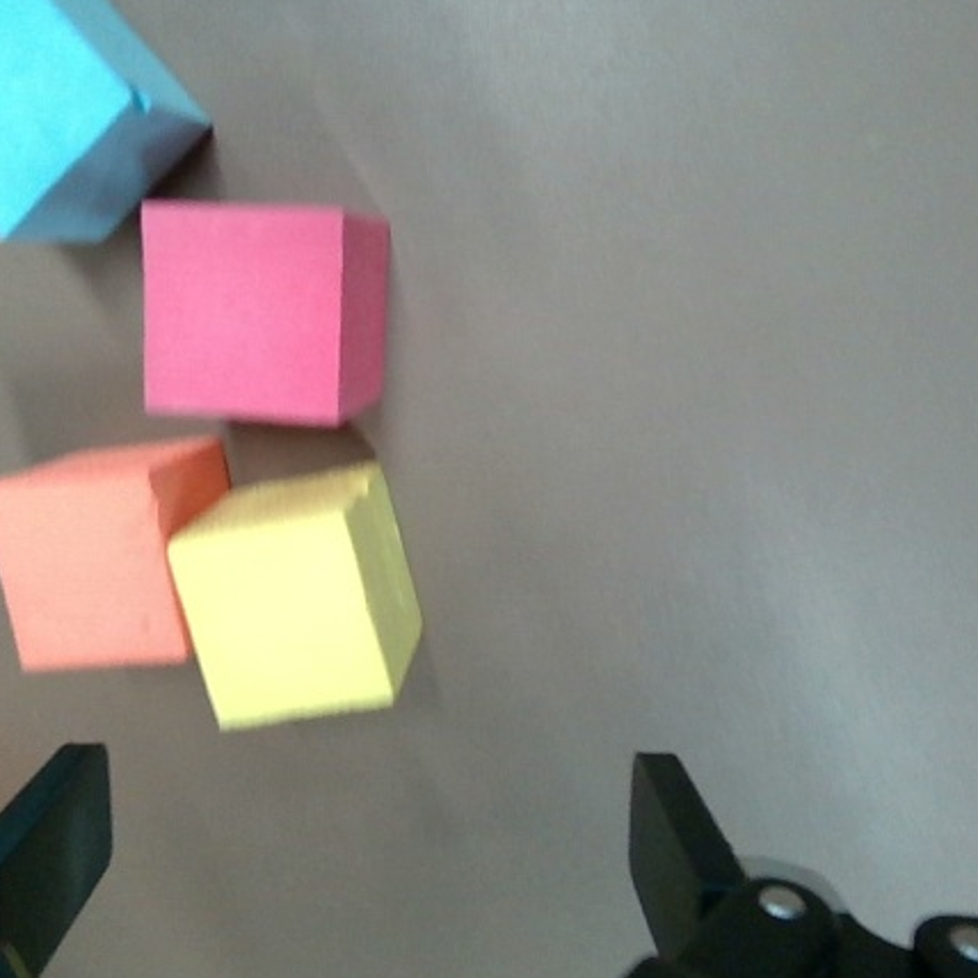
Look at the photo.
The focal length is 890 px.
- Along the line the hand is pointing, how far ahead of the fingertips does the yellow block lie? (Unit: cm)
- 10.8cm
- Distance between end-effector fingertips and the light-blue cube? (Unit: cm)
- 21.6cm
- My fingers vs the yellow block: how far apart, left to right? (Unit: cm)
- 2.9cm left
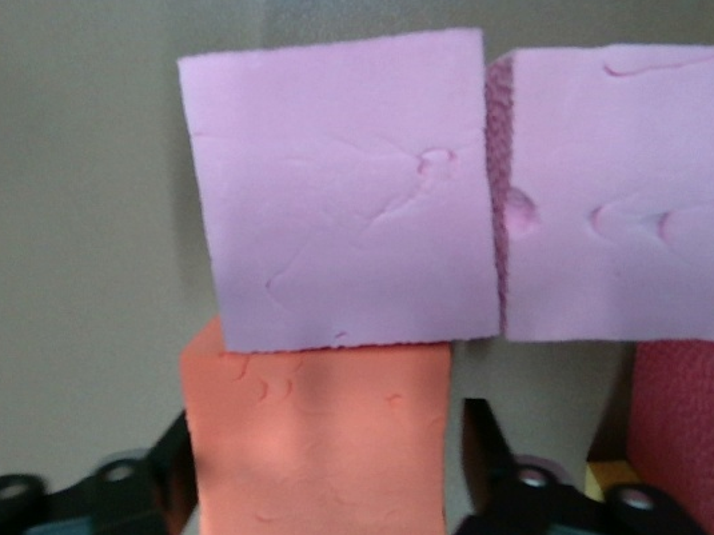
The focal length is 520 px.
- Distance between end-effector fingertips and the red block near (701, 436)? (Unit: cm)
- 10.1cm
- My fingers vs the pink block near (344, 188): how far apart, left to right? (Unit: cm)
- 0.5cm right
